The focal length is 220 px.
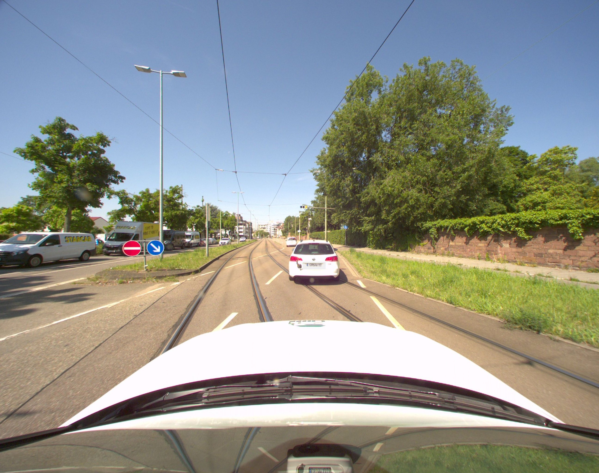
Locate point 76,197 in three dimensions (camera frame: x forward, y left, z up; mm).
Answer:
(17111, 17317, 2877)

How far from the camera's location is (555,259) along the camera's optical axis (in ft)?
32.1

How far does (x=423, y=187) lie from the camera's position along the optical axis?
1791 centimetres

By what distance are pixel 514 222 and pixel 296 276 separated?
1156 centimetres

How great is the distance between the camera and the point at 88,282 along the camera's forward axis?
24.3ft

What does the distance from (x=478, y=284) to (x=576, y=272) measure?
6.25 m

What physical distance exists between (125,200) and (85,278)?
2106 cm

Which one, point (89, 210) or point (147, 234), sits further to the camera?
point (147, 234)

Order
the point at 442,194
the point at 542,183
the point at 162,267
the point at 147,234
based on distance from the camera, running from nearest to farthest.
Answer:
the point at 162,267 → the point at 442,194 → the point at 147,234 → the point at 542,183

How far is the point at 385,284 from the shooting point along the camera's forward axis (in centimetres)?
726

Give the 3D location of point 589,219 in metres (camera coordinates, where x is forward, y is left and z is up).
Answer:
(8.31, -10.59, 0.56)

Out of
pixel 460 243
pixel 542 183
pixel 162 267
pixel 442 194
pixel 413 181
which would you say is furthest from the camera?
pixel 542 183

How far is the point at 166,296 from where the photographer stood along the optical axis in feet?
19.7

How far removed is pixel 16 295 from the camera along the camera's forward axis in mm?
5911

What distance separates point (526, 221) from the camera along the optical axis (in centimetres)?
1058

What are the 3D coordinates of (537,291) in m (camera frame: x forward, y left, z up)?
(5.46, -5.69, -1.35)

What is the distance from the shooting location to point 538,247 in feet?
34.0

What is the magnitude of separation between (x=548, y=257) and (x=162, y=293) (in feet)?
50.4

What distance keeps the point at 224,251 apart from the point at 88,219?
4849cm

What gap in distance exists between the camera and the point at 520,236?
11114mm

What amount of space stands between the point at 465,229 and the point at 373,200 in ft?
28.5

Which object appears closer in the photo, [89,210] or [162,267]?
[162,267]

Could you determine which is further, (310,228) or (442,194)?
(310,228)
